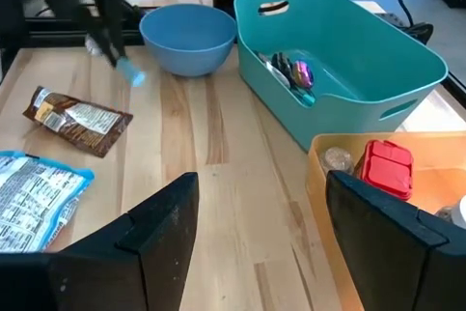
Which has fewer pixel columns between it and the image's right edge: the brown packet seen at (90, 124) or the red-lidded jar? Answer: the red-lidded jar
If the brown packet seen at (90, 124) had been mistakenly moved to exactly where the red-lidded jar is, which way would it need to go back in the image, right or left? Answer: left
